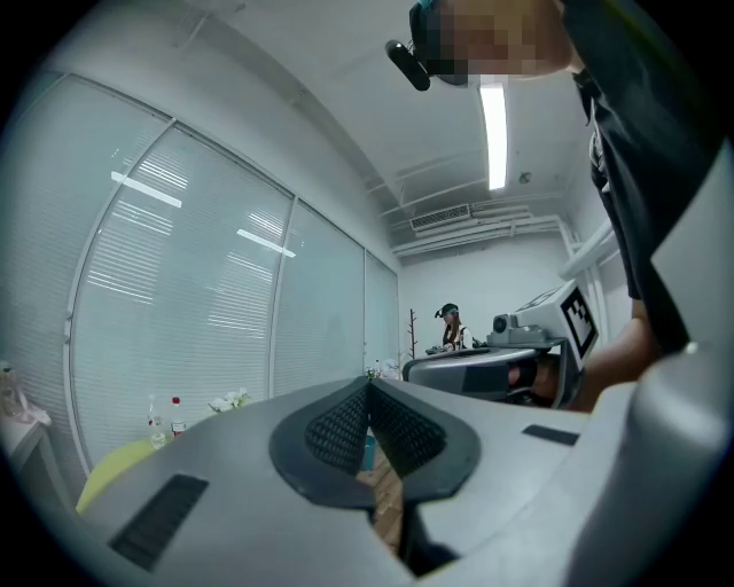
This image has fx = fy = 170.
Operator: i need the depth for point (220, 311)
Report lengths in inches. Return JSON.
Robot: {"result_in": 31.0}
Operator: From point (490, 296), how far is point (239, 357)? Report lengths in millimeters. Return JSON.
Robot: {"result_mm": 3251}
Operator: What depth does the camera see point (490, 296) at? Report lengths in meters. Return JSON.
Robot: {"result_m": 2.515}
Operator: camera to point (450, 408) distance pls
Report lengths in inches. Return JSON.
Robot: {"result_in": 2.5}
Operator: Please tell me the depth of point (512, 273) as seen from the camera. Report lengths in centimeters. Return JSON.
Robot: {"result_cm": 243.5}
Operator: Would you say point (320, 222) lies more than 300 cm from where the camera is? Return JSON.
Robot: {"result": false}
